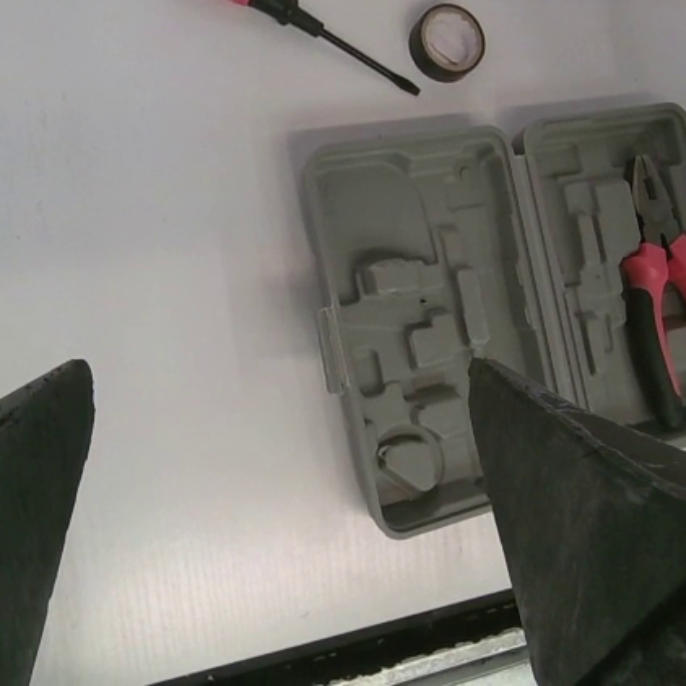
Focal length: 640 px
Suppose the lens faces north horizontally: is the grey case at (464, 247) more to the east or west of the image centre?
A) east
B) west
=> A
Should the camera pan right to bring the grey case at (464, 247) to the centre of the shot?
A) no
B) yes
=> B
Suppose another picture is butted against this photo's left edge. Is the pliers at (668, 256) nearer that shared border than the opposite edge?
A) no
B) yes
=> A
